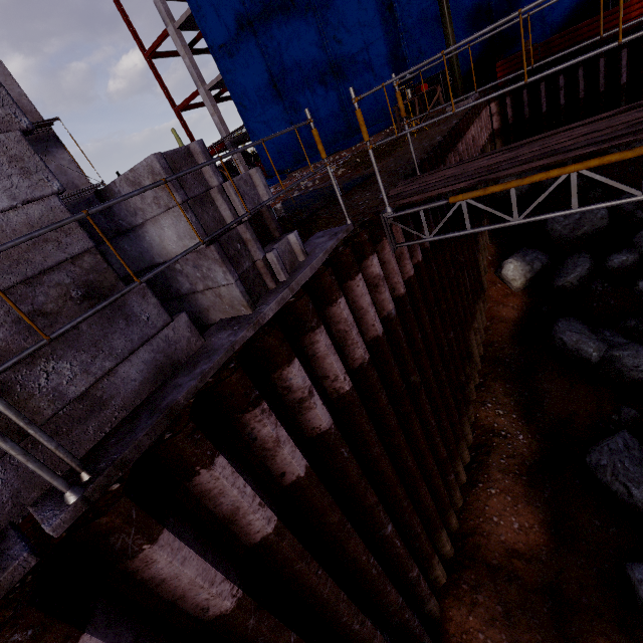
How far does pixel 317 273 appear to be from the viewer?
3523 mm

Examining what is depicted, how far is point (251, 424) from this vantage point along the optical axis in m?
2.52

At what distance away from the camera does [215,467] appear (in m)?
2.18

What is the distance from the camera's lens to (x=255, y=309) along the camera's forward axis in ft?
10.2

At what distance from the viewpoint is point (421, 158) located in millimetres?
6480

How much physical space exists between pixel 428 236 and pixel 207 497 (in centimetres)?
371

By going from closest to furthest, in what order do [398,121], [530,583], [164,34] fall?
1. [530,583]
2. [398,121]
3. [164,34]

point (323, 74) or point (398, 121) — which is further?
point (323, 74)

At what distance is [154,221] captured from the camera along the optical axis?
2816 millimetres

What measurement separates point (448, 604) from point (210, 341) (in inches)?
242

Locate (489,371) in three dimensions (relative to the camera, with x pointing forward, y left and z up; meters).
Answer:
(8.63, -4.52, -1.34)

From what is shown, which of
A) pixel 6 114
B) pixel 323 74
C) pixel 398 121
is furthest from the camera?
pixel 323 74

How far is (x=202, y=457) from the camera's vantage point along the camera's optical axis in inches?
83.0

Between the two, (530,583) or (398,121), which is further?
(398,121)

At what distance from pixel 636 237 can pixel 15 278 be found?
12.6 m

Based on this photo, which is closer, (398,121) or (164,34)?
(398,121)

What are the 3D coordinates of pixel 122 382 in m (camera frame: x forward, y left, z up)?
(2.38, 1.48, -0.45)

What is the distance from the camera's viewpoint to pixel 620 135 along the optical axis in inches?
118

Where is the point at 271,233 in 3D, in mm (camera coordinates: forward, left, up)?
(3744, 579, 1024)

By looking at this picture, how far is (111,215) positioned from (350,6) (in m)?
20.7

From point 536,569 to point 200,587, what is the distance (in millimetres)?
6720

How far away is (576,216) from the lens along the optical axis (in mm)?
9586

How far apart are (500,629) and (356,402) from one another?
509 centimetres
